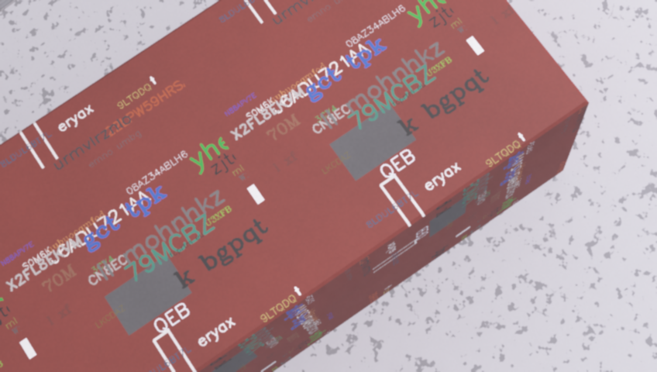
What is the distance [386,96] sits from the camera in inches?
12.66

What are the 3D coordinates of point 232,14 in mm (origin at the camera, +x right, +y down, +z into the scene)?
(-26, -47, 331)

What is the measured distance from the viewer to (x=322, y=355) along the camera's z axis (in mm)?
371

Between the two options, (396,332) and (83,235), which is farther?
(396,332)

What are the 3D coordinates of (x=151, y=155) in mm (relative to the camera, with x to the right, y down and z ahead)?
(-47, -8, 323)

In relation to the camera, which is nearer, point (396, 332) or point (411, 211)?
point (411, 211)

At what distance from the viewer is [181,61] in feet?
1.08

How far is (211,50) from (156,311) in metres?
0.07

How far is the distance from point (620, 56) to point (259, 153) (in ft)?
0.44

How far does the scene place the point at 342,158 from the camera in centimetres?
31.8

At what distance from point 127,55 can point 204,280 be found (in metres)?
0.12

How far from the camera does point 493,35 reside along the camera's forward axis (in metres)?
0.32

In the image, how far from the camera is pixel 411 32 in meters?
0.33

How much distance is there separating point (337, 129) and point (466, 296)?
3.21 inches

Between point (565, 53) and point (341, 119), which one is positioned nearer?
point (341, 119)

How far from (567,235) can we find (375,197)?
0.285 ft

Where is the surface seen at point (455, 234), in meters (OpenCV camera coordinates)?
(0.038, 0.014, 0.361)

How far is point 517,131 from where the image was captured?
316 millimetres

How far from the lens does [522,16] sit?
395 mm

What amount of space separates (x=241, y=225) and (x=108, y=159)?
0.133ft

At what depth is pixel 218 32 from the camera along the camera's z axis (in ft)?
1.08
